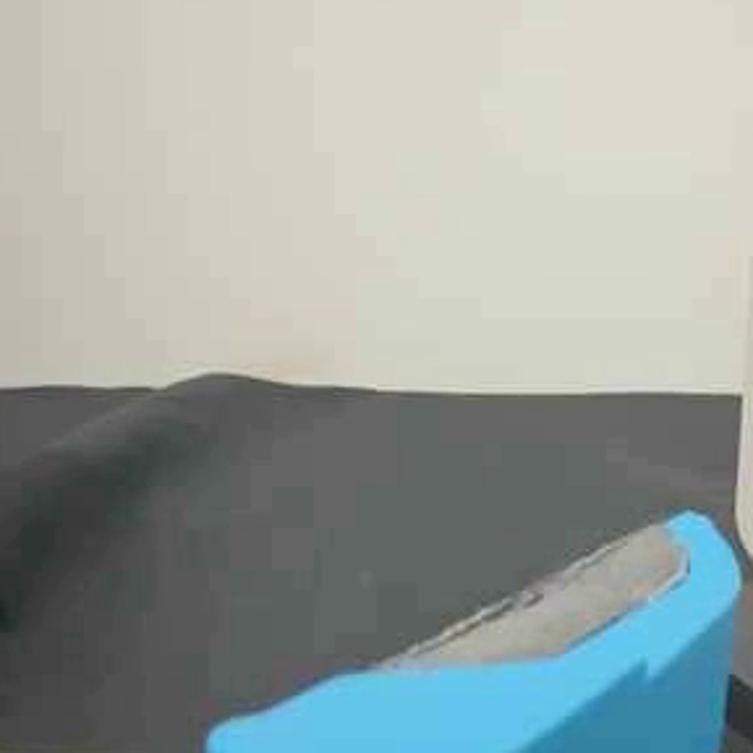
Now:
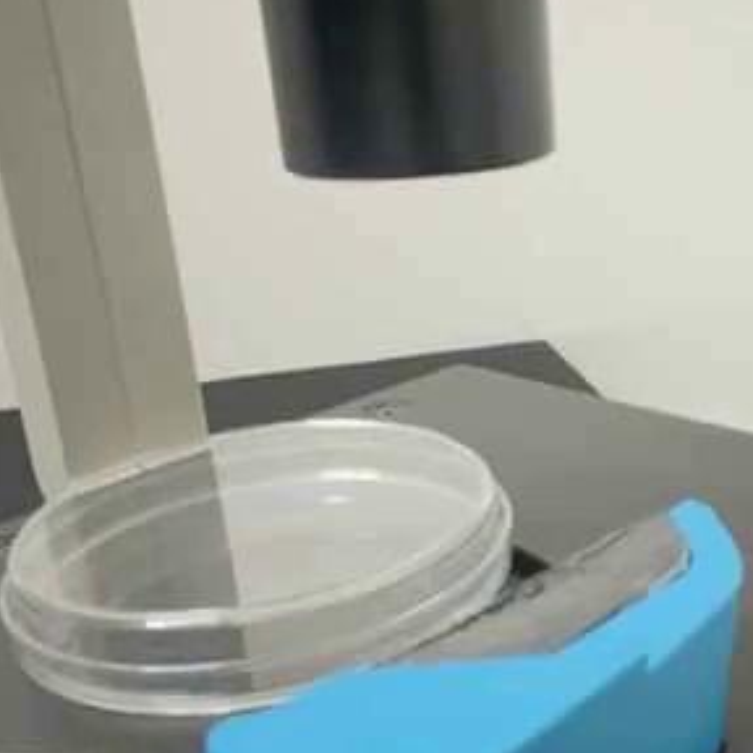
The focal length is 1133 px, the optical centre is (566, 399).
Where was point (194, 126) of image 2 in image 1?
[648, 155]
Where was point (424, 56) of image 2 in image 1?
out of view
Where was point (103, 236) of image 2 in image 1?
out of view
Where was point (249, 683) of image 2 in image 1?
out of view
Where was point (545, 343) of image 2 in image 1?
out of view
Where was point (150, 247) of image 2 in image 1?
out of view
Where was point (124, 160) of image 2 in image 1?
out of view
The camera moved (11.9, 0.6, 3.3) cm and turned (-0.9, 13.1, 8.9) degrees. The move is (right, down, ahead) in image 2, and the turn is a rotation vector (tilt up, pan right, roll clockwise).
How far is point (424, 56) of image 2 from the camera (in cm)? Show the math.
In image 1: out of view, so can't triangulate
Depth by eye ≈ 17.0 cm
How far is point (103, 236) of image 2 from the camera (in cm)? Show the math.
In image 1: out of view, so can't triangulate
Depth by eye ≈ 28.7 cm
